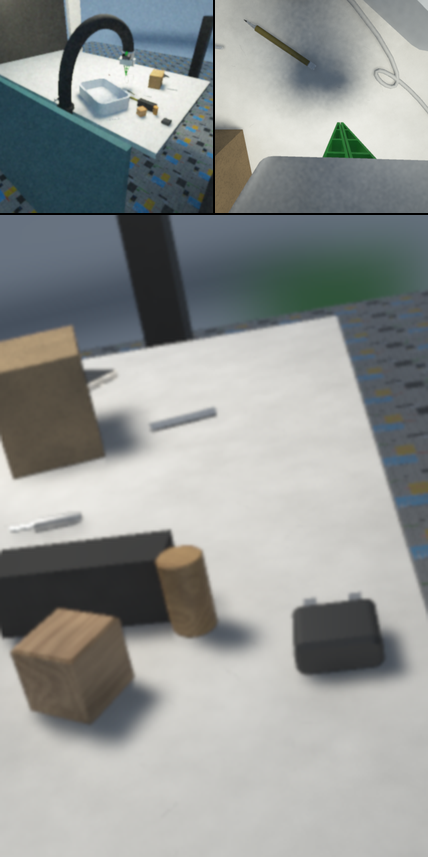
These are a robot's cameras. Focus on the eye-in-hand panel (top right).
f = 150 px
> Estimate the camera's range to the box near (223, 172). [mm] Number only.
175
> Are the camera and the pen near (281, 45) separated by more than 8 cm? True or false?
True.
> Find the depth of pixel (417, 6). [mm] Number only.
118
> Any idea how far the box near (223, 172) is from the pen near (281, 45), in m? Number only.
0.166
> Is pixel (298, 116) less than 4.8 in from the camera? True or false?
False.
